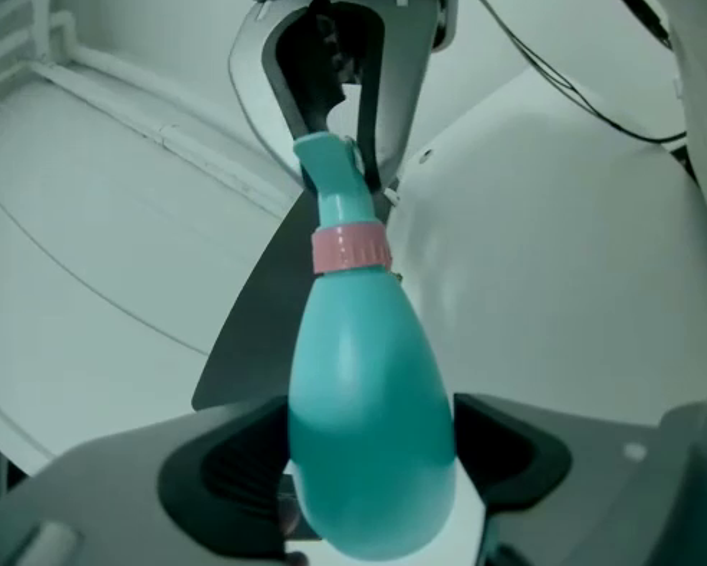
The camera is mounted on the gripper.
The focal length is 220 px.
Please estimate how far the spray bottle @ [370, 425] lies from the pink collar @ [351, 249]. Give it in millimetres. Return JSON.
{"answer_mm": 76}
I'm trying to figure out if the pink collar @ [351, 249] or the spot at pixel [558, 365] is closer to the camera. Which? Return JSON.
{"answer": "pink collar @ [351, 249]"}
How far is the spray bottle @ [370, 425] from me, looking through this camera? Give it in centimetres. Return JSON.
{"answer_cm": 7.9}
